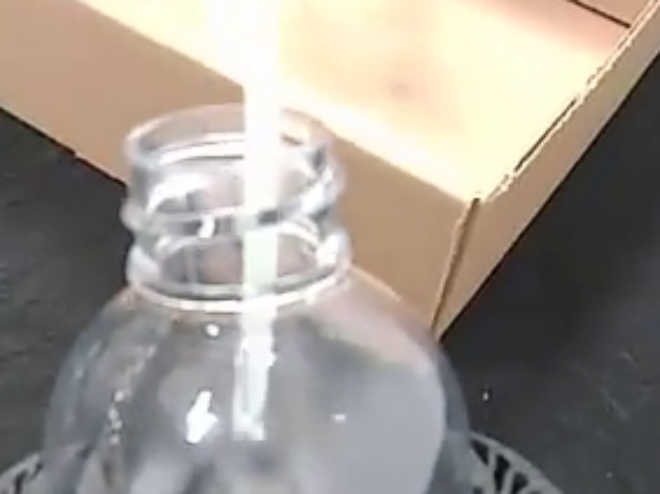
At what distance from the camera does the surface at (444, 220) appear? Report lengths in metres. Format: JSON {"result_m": 0.201}
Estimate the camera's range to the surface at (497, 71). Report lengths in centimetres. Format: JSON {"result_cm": 30.2}
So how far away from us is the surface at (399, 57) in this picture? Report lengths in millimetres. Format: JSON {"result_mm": 302}
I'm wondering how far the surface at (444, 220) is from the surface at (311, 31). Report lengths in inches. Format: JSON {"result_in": 4.8}
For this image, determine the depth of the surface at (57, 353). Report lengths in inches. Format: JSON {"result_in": 8.9}
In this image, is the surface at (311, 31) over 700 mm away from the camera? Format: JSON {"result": false}
